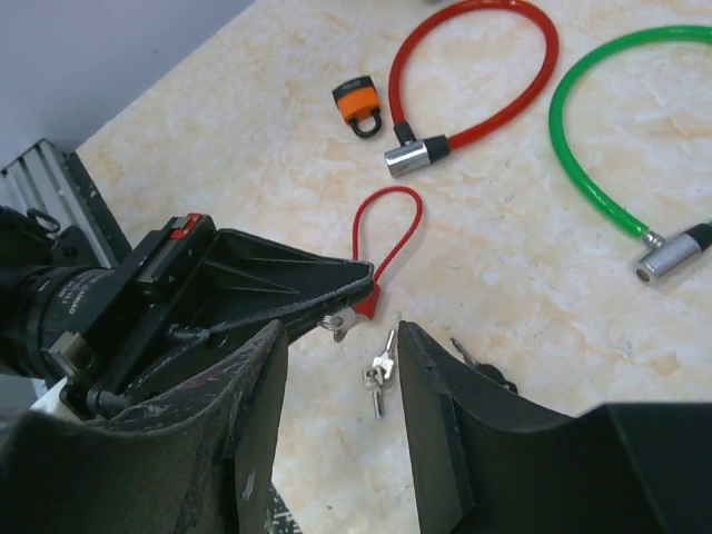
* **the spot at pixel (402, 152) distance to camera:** 16.2 inches
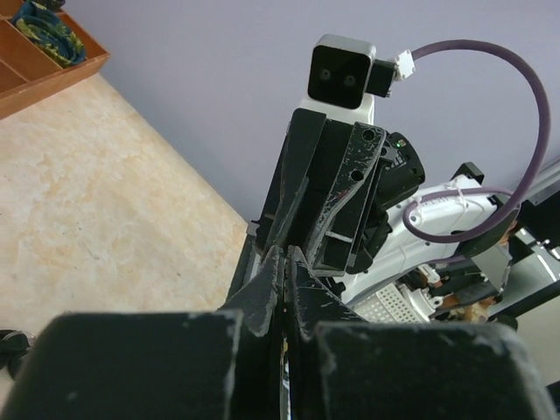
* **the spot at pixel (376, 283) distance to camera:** 19.4 inches
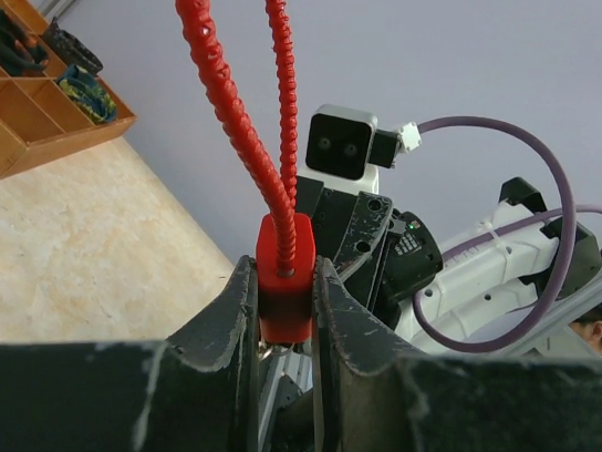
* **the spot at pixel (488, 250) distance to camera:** 16.1 inches
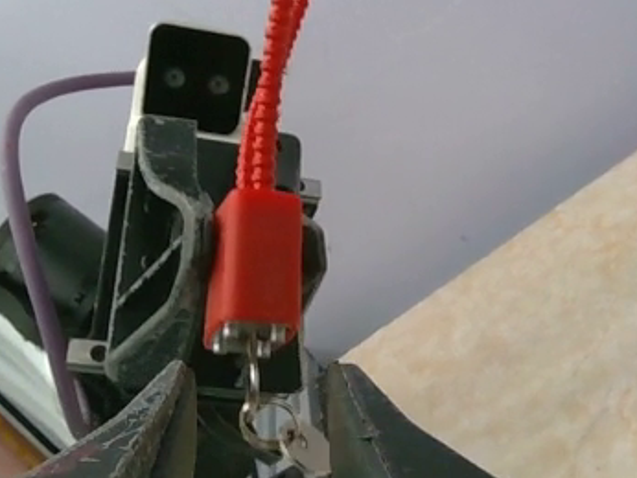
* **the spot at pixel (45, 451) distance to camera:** 31.9 inches
